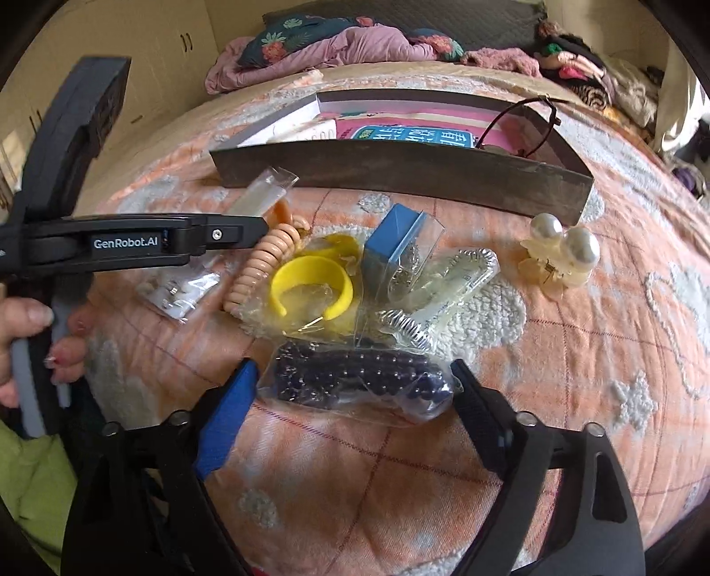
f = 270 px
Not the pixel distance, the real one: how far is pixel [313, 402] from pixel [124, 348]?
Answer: Roughly 5.9 inches in a straight line.
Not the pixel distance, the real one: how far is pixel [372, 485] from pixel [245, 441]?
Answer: Roughly 2.2 inches in a straight line.
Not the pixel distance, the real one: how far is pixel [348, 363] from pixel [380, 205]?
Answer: Roughly 4.5 inches in a straight line.
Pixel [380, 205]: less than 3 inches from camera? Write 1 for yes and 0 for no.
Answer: 0
